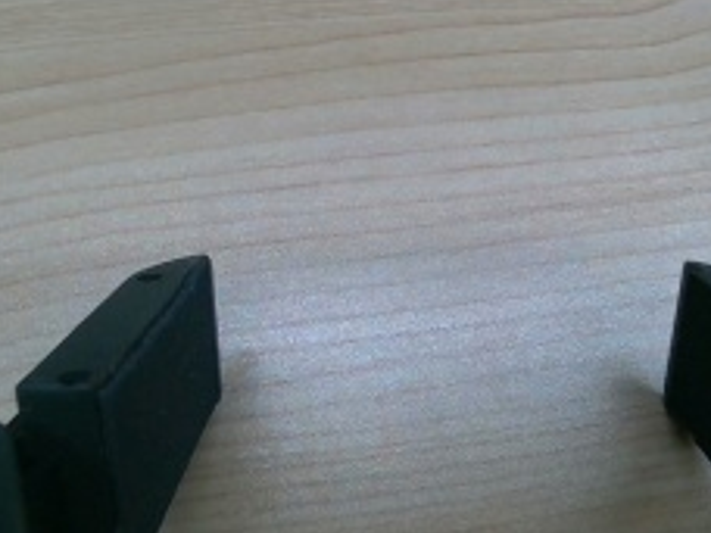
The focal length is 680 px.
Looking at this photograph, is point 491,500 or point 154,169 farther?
point 154,169

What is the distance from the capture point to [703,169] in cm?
12.7

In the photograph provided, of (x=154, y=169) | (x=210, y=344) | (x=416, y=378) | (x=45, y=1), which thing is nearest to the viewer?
(x=210, y=344)

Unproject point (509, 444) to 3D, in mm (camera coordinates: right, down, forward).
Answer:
(24, 27, 104)

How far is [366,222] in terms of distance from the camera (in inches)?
4.86

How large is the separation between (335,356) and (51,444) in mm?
54

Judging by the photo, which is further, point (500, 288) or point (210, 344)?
point (500, 288)

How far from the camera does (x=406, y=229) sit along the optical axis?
0.123 metres

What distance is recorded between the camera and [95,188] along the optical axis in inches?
5.03

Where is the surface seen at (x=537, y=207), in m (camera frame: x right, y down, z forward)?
(0.034, -0.011, 0.124)

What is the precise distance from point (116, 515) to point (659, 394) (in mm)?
83

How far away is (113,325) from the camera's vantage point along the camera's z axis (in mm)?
73

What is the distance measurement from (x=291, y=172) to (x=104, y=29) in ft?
0.187

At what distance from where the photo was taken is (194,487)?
10.2 centimetres

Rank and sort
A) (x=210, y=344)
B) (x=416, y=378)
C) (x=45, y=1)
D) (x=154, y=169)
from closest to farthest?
(x=210, y=344) < (x=416, y=378) < (x=154, y=169) < (x=45, y=1)

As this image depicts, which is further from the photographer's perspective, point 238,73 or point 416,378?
point 238,73

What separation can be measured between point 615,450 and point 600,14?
0.096 m

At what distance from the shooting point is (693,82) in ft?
0.451

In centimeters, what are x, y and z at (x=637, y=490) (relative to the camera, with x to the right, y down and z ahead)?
(4.3, 3.4, 10.0)

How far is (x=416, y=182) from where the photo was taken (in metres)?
0.127

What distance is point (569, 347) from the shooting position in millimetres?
111

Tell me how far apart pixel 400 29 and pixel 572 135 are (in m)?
0.044

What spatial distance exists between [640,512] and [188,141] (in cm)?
10.2
